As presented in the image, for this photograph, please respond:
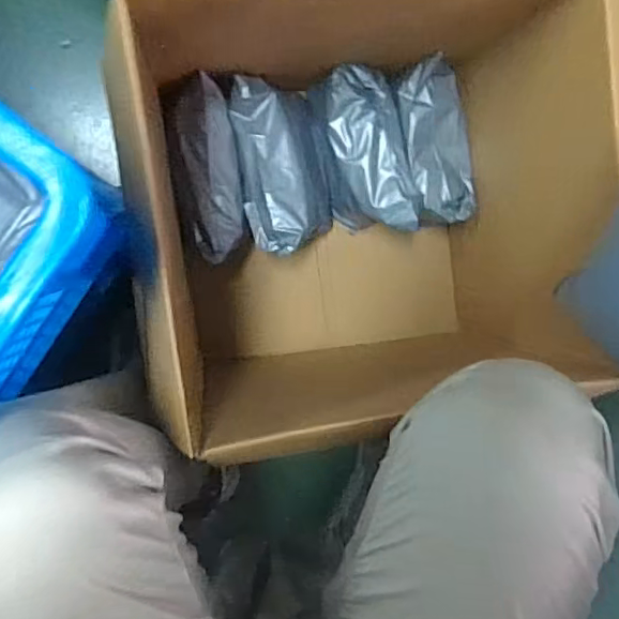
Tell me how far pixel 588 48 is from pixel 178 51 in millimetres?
377

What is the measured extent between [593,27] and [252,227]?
0.381 m

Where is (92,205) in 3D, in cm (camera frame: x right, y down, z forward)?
(-16.5, -7.9, 46.8)

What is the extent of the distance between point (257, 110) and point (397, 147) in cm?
16.5

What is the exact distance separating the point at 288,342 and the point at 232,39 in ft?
1.238

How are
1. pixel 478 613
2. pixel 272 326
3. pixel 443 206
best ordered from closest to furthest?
pixel 478 613, pixel 443 206, pixel 272 326

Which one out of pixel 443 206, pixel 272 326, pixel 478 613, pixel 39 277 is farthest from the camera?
pixel 272 326

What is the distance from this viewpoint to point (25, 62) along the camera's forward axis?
80.0 centimetres

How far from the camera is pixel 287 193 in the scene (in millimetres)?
694

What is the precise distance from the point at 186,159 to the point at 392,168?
232mm

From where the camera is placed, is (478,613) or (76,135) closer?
(478,613)

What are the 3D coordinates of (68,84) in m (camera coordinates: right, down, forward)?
(-0.310, -0.290, 0.793)

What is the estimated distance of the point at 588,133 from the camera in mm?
531

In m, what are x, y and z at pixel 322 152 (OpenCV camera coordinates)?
(0.016, -0.192, 0.756)

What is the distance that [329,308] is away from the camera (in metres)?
0.839

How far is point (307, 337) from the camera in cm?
83.2

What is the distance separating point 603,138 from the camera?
510mm

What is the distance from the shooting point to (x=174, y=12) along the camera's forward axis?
0.587m

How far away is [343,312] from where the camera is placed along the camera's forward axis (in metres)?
0.845

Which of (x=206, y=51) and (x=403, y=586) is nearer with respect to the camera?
(x=403, y=586)

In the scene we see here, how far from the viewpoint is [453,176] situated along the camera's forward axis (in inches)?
28.82

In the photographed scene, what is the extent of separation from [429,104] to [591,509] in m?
0.495
